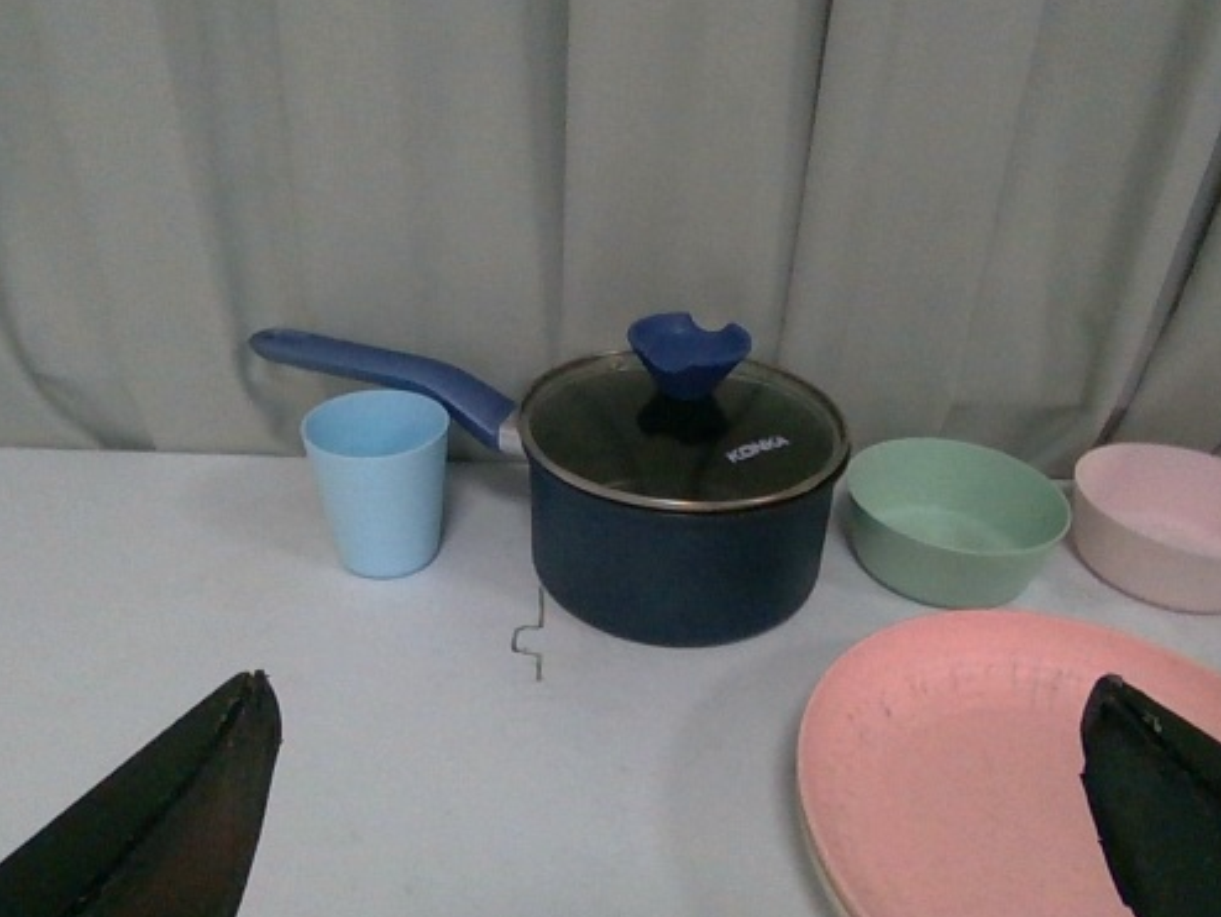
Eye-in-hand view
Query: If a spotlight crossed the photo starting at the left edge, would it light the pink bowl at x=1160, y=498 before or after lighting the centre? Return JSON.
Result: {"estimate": "after"}
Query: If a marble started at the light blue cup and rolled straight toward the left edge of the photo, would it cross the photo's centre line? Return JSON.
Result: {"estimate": "no"}
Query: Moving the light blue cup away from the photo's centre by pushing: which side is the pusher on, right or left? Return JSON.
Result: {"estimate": "right"}
